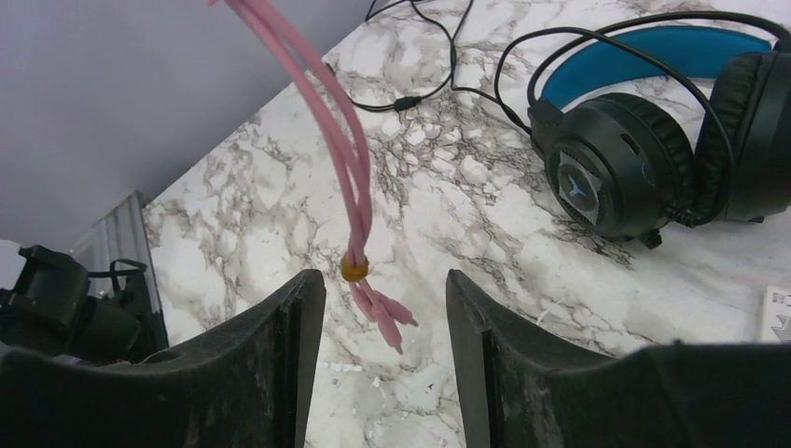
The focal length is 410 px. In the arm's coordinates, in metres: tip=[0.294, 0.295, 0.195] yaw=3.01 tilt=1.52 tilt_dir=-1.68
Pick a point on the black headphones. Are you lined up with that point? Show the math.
Black headphones: pixel (632, 184)
Going straight down, the gripper lands at: (490, 396)
Gap right in the picture ≈ 0.115 m
Gap up in the picture ≈ 0.088 m
Picture right, in the arm's axes = (cos(yaw), sin(yaw)) = (cos(3.01), sin(3.01)) = (-0.991, 0.131)
Picture up, in the arm's axes = (-sin(yaw), cos(yaw)) = (-0.131, -0.991)
Move = gap right · picture right + gap up · picture up = 0.115 · (-0.991, 0.131) + 0.088 · (-0.131, -0.991) = (-0.125, -0.072) m
New position = tip + move = (0.294, 0.295) + (-0.125, -0.072) = (0.169, 0.223) m
Length of the move = √((-0.125)² + (-0.072)²) = 0.144 m
Lined up (within 0.02 m)? 0.144 ≥ 0.02, so no
